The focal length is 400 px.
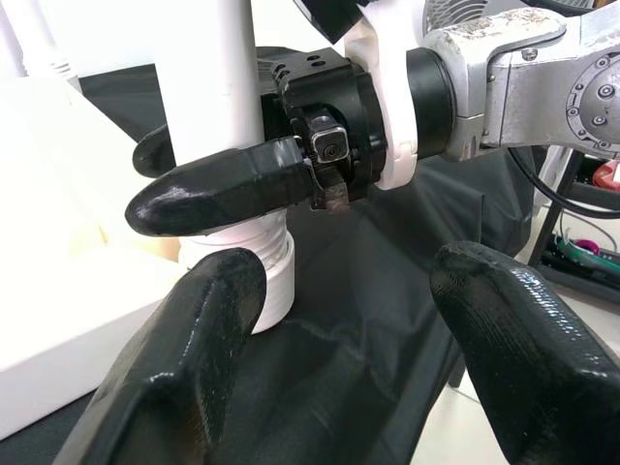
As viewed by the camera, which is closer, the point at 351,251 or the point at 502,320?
the point at 502,320

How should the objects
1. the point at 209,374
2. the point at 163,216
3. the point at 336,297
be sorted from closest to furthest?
the point at 209,374
the point at 163,216
the point at 336,297

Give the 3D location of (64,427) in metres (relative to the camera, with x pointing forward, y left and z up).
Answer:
(0.153, 0.099, -0.077)

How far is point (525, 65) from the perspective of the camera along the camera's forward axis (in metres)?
0.15

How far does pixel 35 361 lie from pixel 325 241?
16.6 cm

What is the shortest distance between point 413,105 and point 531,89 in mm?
52

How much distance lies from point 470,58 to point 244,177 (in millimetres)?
93

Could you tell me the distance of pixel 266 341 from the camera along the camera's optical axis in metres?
0.20

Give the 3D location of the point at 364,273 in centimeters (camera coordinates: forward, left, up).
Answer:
(23.9, -3.0, -2.5)

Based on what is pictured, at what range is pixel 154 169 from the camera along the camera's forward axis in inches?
6.99

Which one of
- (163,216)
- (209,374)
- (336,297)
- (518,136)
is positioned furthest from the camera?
(336,297)

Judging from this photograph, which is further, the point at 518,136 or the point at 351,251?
the point at 351,251

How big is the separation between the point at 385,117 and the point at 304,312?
4.51 inches

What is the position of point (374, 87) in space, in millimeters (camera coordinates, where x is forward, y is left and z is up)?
(144, -22, 53)

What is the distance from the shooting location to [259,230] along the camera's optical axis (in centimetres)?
17.5

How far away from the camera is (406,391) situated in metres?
0.18

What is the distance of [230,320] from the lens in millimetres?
75

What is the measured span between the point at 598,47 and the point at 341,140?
0.10 metres

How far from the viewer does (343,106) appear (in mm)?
142

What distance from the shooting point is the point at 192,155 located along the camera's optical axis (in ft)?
0.49

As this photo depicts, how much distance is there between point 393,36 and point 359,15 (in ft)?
0.04

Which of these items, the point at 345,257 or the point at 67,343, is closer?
the point at 67,343

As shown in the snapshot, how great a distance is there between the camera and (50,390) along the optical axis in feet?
0.51
